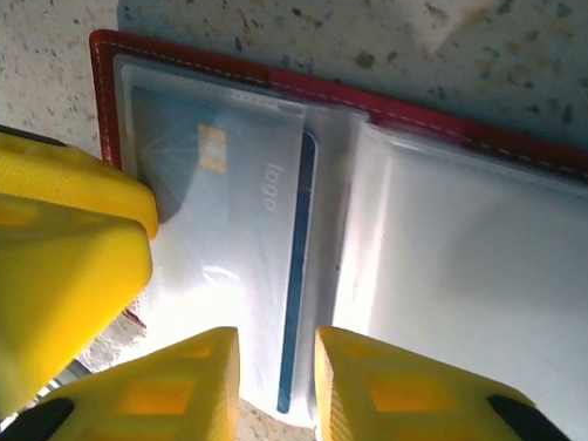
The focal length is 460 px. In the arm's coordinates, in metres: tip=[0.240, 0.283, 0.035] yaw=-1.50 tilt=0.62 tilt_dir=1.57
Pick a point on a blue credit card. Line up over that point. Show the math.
Blue credit card: pixel (295, 245)
Where the gripper would land: (323, 301)
Error right in the image ≈ -0.007 m
Error up in the image ≈ 0.013 m
Image right, in the arm's axes = (cos(yaw), sin(yaw)) = (cos(-1.50), sin(-1.50)) = (0.071, -0.997)
Image up, in the arm's axes = (-sin(yaw), cos(yaw)) = (0.997, 0.071)
Move = error right * image right + error up * image up = -0.007 * (0.071, -0.997) + 0.013 * (0.997, 0.071) = (0.012, 0.008) m
New position = tip + move = (0.240, 0.283) + (0.012, 0.008) = (0.252, 0.291) m
Distance to move = sqrt(0.012^2 + 0.008^2) = 0.014 m
Lined up to begin with (within 0.02 m)? 0.014 < 0.02, so yes
